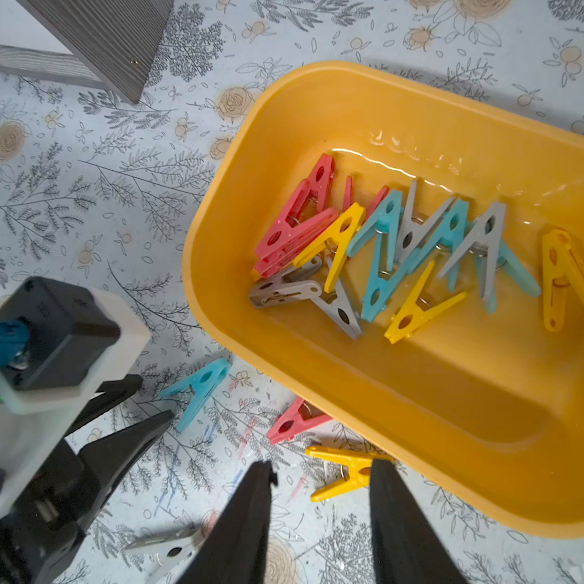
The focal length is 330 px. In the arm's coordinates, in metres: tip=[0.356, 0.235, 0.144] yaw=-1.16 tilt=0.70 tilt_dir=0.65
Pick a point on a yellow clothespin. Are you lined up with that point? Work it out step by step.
Yellow clothespin: at (566, 272)
Going straight down, the gripper lands at: (358, 417)
Gap right in the picture: about 0.122 m
Gap up in the picture: about 0.081 m
Picture right, in the arm's axes = (cos(yaw), sin(yaw)) = (cos(-1.16), sin(-1.16)) = (0.399, -0.917)
Picture up, in the arm's axes = (-sin(yaw), cos(yaw)) = (0.917, 0.399)
Move = gap right * picture right + gap up * picture up = 0.122 * (0.399, -0.917) + 0.081 * (0.917, 0.399) = (0.123, -0.080) m
Goal = tip + move = (0.356, 0.235) + (0.123, -0.080) = (0.479, 0.155) m
Length of the move = sqrt(0.123^2 + (-0.080)^2) = 0.147 m
Lined up (within 0.02 m)? 0.147 >= 0.02, so no
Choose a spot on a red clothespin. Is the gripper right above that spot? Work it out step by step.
Red clothespin: at (384, 191)
Going straight down, the gripper lands at: (358, 417)
Gap right in the picture: about 0.021 m
Gap up in the picture: about 0.141 m
Picture right, in the arm's axes = (cos(yaw), sin(yaw)) = (cos(-1.16), sin(-1.16)) = (0.399, -0.917)
Picture up, in the arm's axes = (-sin(yaw), cos(yaw)) = (0.917, 0.399)
Move = gap right * picture right + gap up * picture up = 0.021 * (0.399, -0.917) + 0.141 * (0.917, 0.399) = (0.138, 0.037) m
Goal = tip + move = (0.356, 0.235) + (0.138, 0.037) = (0.494, 0.272) m
Length of the move = sqrt(0.138^2 + 0.037^2) = 0.143 m
Lined up (within 0.02 m)? 0.143 >= 0.02, so no
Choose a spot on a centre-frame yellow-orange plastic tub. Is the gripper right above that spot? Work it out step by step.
Centre-frame yellow-orange plastic tub: at (543, 422)
Going straight down, the gripper lands at: (358, 417)
Gap right in the picture: about 0.111 m
Gap up in the picture: about 0.001 m
Picture right, in the arm's axes = (cos(yaw), sin(yaw)) = (cos(-1.16), sin(-1.16)) = (0.399, -0.917)
Picture up, in the arm's axes = (-sin(yaw), cos(yaw)) = (0.917, 0.399)
Move = gap right * picture right + gap up * picture up = 0.111 * (0.399, -0.917) + 0.001 * (0.917, 0.399) = (0.045, -0.101) m
Goal = tip + move = (0.356, 0.235) + (0.045, -0.101) = (0.401, 0.134) m
Length of the move = sqrt(0.045^2 + (-0.101)^2) = 0.111 m
Lined up (within 0.02 m)? 0.111 >= 0.02, so no
